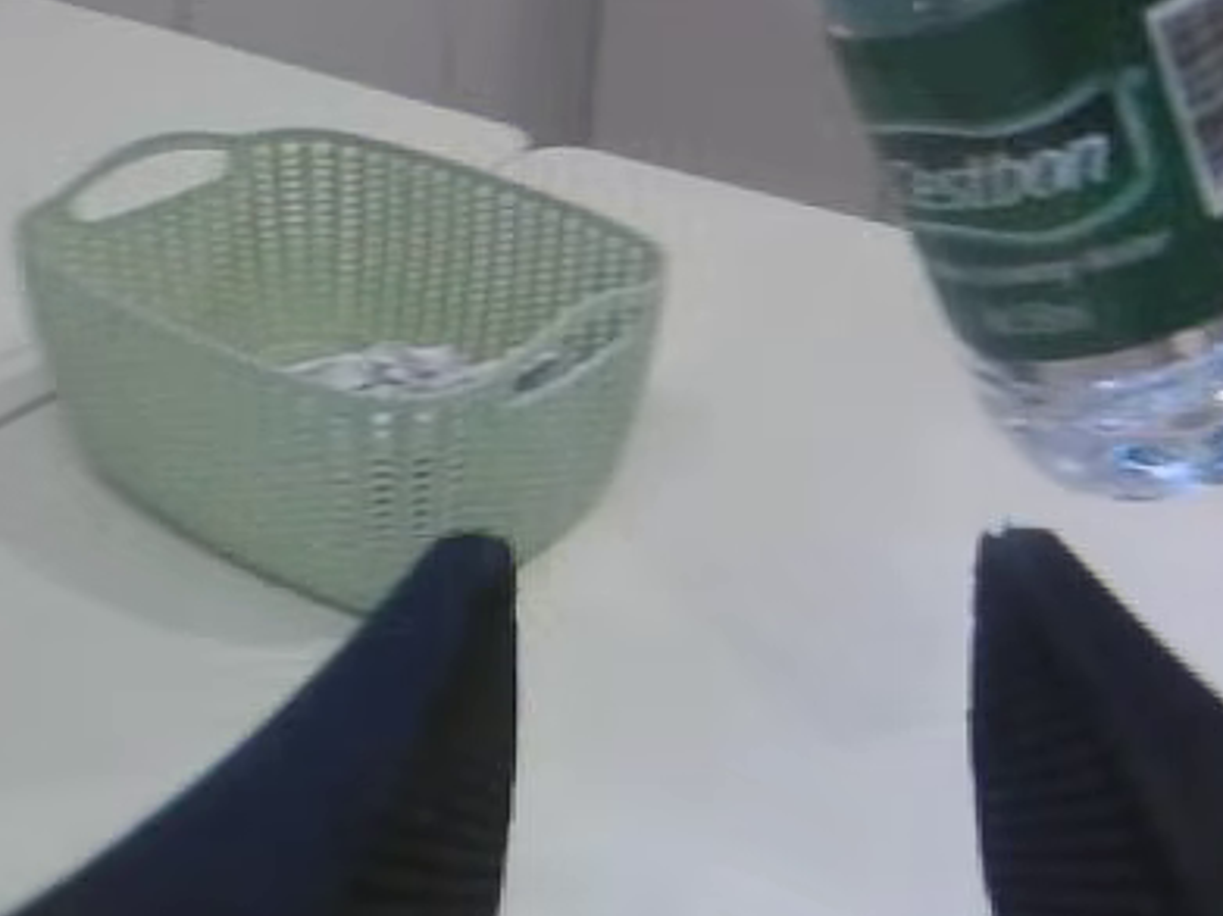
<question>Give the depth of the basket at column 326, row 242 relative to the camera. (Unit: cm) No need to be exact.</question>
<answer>The depth is 63 centimeters.</answer>
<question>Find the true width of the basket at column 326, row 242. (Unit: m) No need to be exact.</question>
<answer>Something like 0.21 meters.</answer>
